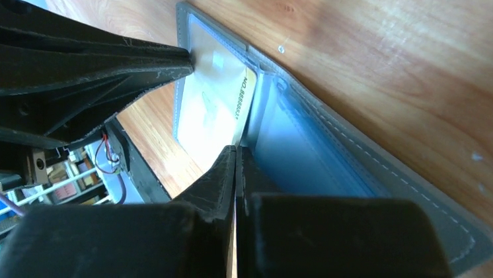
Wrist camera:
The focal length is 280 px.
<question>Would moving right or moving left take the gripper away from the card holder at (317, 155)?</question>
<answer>left</answer>
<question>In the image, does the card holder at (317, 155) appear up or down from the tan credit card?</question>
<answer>down</answer>
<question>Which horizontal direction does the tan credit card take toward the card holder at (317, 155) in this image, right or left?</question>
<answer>right</answer>
